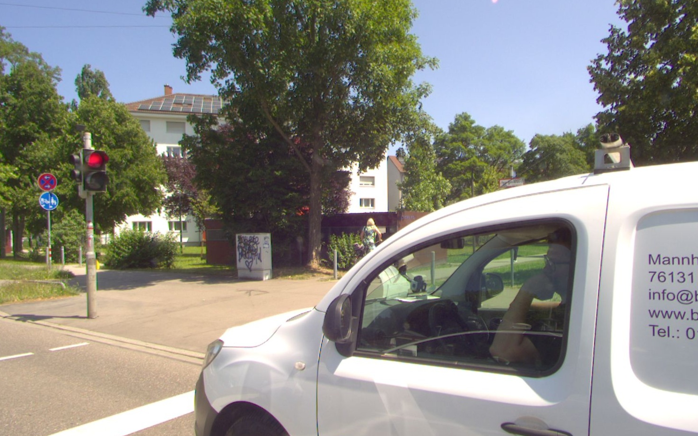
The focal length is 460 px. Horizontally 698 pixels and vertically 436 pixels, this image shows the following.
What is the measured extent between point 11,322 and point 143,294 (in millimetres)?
3096

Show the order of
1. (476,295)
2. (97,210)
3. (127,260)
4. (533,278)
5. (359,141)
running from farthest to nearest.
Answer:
(97,210) > (127,260) > (359,141) > (476,295) > (533,278)

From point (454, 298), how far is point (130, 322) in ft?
22.6

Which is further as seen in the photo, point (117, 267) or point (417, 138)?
point (117, 267)

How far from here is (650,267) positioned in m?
1.45

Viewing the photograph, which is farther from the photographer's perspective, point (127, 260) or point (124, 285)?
point (127, 260)

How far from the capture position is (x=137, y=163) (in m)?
30.9

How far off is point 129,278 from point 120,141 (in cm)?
1844

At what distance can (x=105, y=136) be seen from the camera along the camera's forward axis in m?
29.3

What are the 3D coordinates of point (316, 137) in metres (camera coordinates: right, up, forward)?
(-1.11, 2.66, 16.31)

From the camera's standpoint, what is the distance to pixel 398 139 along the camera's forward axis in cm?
1930

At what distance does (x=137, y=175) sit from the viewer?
1179 inches

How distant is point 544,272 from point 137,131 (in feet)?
108

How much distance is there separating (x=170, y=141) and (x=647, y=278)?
55.9 meters

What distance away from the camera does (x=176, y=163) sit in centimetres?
3819

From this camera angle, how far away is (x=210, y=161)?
58.2 ft

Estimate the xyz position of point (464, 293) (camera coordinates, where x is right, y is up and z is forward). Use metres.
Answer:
(0.84, -0.53, 3.31)

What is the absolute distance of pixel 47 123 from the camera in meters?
35.4

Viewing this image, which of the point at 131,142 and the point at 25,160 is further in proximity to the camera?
the point at 25,160

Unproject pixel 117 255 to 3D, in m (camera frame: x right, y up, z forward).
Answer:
(-9.54, -1.51, 19.53)

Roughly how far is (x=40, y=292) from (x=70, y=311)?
7.49 ft

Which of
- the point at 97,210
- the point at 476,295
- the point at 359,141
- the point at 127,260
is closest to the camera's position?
the point at 476,295

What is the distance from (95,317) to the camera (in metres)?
8.79
